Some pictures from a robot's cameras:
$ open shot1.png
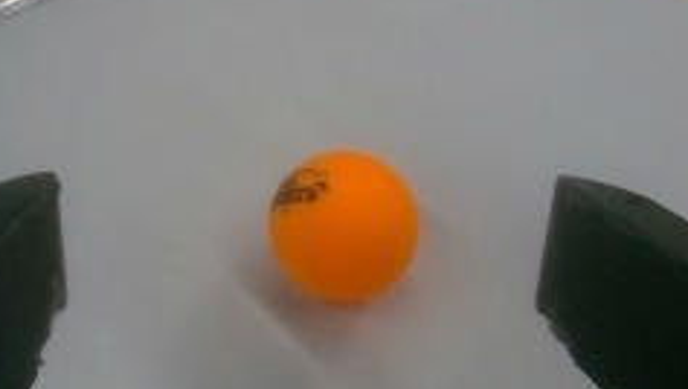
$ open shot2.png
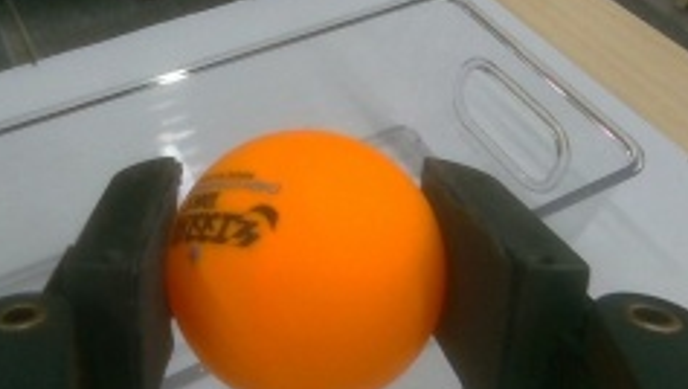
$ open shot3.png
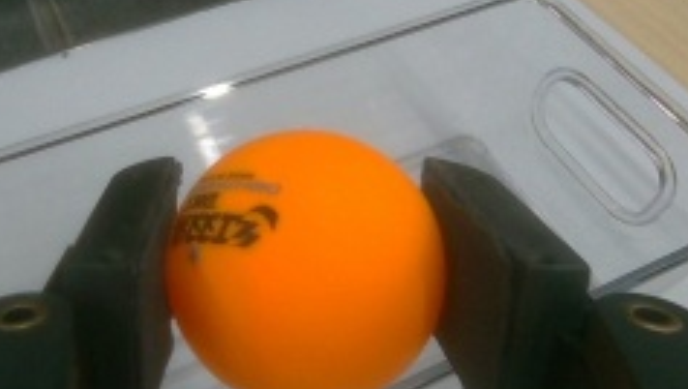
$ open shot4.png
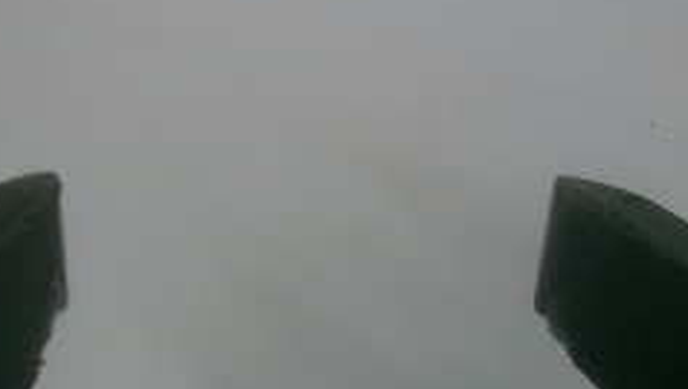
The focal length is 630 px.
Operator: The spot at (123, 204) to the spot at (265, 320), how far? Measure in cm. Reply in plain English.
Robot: Straight-line distance, the spot at (123, 204) to the spot at (265, 320): 7.2 cm.
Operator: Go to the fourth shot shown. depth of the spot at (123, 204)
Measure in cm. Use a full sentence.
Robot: From the lens, the spot at (123, 204) is about 22.9 cm away.
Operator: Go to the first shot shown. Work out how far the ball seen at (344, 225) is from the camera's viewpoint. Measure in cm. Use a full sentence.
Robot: The ball seen at (344, 225) is at a depth of 16.0 cm.
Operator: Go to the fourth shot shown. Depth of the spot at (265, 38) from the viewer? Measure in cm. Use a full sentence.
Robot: The camera is separated from the spot at (265, 38) by 28.8 cm.
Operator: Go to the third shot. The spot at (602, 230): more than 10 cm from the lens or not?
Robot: Yep
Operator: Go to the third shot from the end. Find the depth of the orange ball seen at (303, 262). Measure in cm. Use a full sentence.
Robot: The depth of the orange ball seen at (303, 262) is 6.7 cm.
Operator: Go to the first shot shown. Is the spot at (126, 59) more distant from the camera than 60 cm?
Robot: Nope
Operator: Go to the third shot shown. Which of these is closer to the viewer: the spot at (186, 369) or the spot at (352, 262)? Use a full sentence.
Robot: Looking at the spot at (186, 369) and the spot at (352, 262), what sits nearer the lens is the spot at (352, 262).
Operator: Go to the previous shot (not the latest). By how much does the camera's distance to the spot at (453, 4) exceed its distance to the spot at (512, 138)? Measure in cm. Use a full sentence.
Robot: The camera's distance to the spot at (453, 4) is greater than its distance to the spot at (512, 138) by 7.3 cm.
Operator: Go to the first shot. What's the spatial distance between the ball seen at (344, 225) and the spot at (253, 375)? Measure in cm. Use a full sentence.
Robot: Measured in 3D, the distance from the ball seen at (344, 225) to the spot at (253, 375) is 4.9 cm.
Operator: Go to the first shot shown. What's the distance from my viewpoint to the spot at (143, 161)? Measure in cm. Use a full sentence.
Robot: The depth of the spot at (143, 161) is 20.8 cm.
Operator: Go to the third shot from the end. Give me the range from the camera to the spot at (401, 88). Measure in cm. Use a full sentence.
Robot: Looking through the camera, the spot at (401, 88) is about 27.9 cm away.
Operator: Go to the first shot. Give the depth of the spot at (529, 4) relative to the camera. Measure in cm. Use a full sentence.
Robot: The estimated depth of the spot at (529, 4) from the camera is 28.2 cm.
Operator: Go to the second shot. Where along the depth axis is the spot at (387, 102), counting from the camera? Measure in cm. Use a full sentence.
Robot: The photo places the spot at (387, 102) at a depth of 28.5 cm.
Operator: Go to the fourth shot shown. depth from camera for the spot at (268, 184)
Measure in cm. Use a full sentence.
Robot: The depth of the spot at (268, 184) is 23.8 cm.
